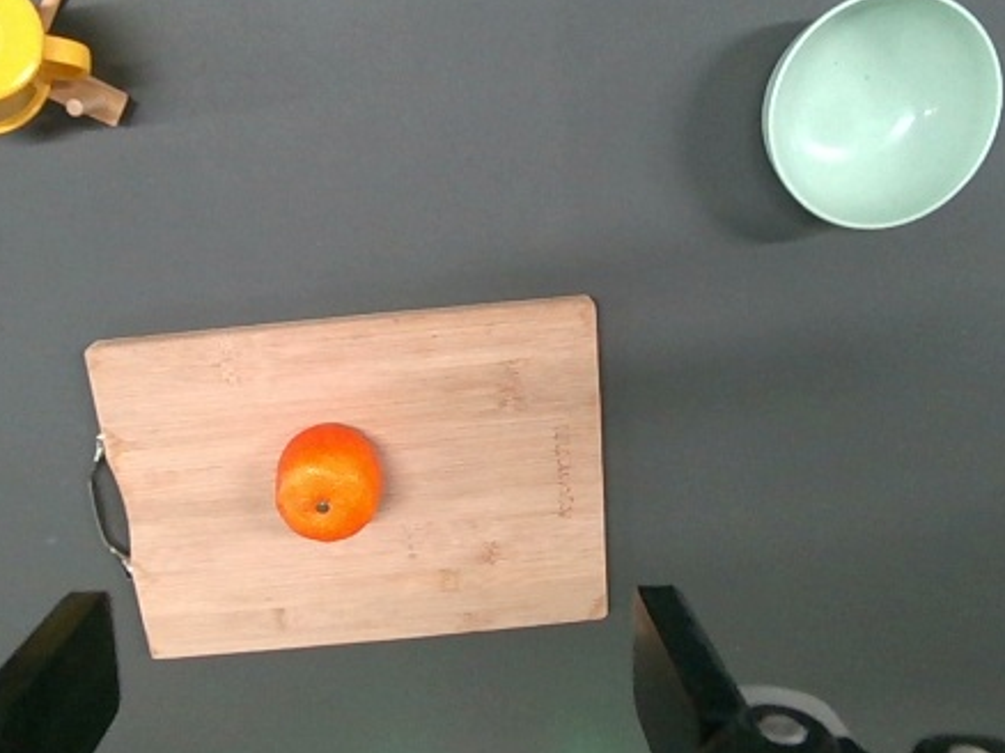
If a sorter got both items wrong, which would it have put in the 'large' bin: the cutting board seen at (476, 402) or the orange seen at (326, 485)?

the orange

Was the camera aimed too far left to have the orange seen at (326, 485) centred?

no

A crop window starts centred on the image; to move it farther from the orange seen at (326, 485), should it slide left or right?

right

